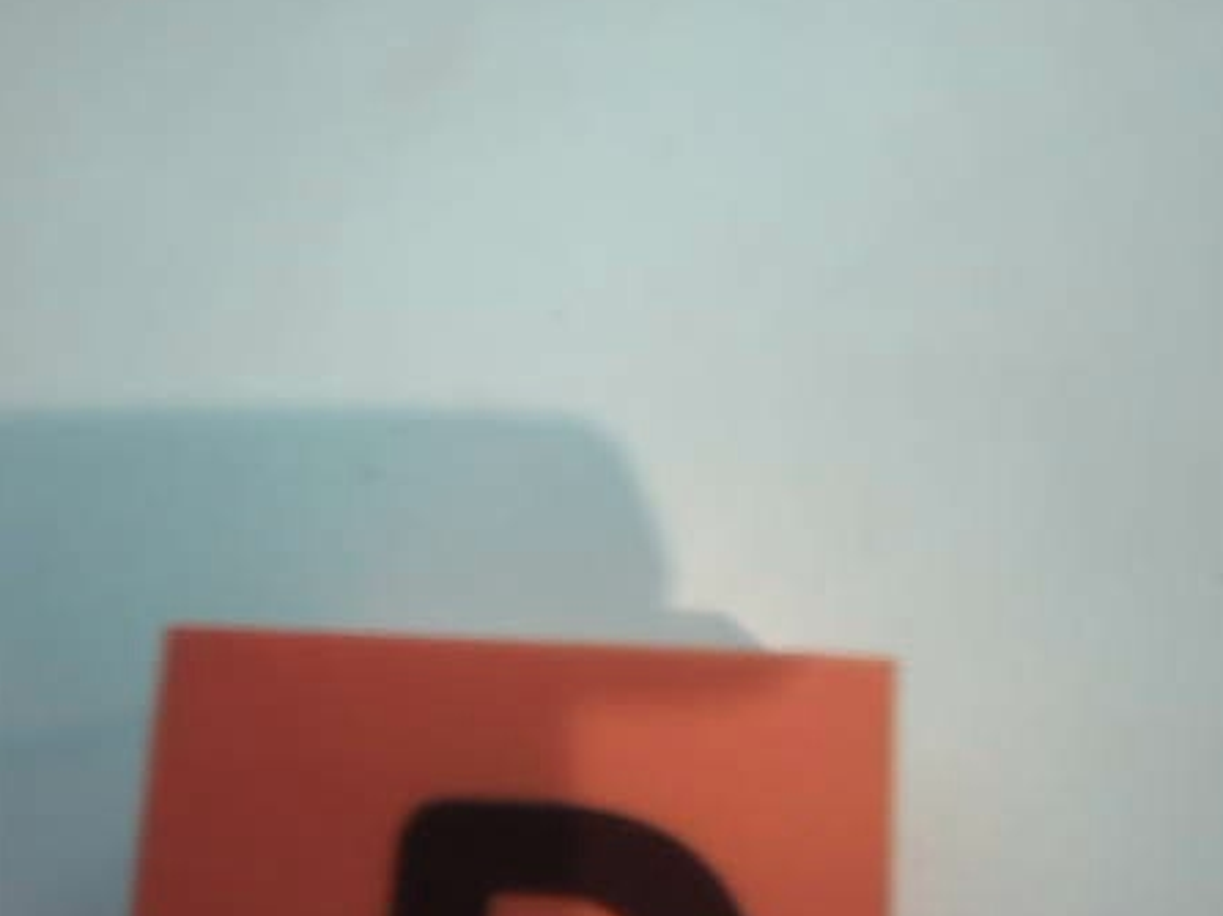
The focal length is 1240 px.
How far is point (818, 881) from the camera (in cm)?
8.1
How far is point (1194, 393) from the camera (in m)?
0.142
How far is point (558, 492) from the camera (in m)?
0.137
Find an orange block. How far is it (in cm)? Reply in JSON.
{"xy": [489, 903], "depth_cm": 7.9}
